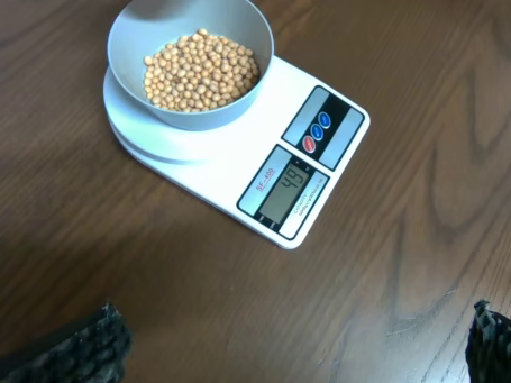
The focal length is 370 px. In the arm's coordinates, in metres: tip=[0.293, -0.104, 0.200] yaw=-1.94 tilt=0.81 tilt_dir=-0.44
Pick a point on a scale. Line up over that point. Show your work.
Scale: at (262, 164)
Going straight down, the gripper lands at: (277, 335)
Offset right in the image ≈ -0.019 m
Offset up in the image ≈ 0.137 m
Image right, in the arm's axes = (cos(yaw), sin(yaw)) = (cos(-1.94), sin(-1.94)) = (-0.361, -0.933)
Image up, in the arm's axes = (-sin(yaw), cos(yaw)) = (0.933, -0.361)
Move = offset right × image right + offset up × image up = -0.019 × (-0.361, -0.933) + 0.137 × (0.933, -0.361) = (0.135, -0.032) m
New position = tip + move = (0.293, -0.104) + (0.135, -0.032) = (0.428, -0.136) m
Length of the move = √(0.135² + (-0.032)²) = 0.139 m
Lined up before moving (within 0.02 m)? 0.139 ≥ 0.02, so no
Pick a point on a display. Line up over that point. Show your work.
Display: at (290, 184)
Going straight down, the gripper lands at: (277, 335)
Offset right in the image ≈ 0.006 m
Offset up in the image ≈ 0.121 m
Image right, in the arm's axes = (cos(yaw), sin(yaw)) = (cos(-1.94), sin(-1.94)) = (-0.361, -0.933)
Image up, in the arm's axes = (-sin(yaw), cos(yaw)) = (0.933, -0.361)
Move = offset right × image right + offset up × image up = 0.006 × (-0.361, -0.933) + 0.121 × (0.933, -0.361) = (0.111, -0.049) m
New position = tip + move = (0.293, -0.104) + (0.111, -0.049) = (0.404, -0.153) m
Length of the move = √(0.111² + (-0.049)²) = 0.121 m
Lined up before moving (within 0.02 m)? 0.121 ≥ 0.02, so no
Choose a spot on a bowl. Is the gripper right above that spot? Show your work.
Bowl: at (153, 21)
Going straight down, the gripper lands at: (277, 335)
Offset right in the image ≈ -0.111 m
Offset up in the image ≈ 0.236 m
Image right, in the arm's axes = (cos(yaw), sin(yaw)) = (cos(-1.94), sin(-1.94)) = (-0.361, -0.933)
Image up, in the arm's axes = (-sin(yaw), cos(yaw)) = (0.933, -0.361)
Move = offset right × image right + offset up × image up = -0.111 × (-0.361, -0.933) + 0.236 × (0.933, -0.361) = (0.260, 0.018) m
New position = tip + move = (0.293, -0.104) + (0.260, 0.018) = (0.553, -0.086) m
Length of the move = √(0.260² + 0.018²) = 0.261 m
Lined up (within 0.02 m)? 0.261 ≥ 0.02, so no
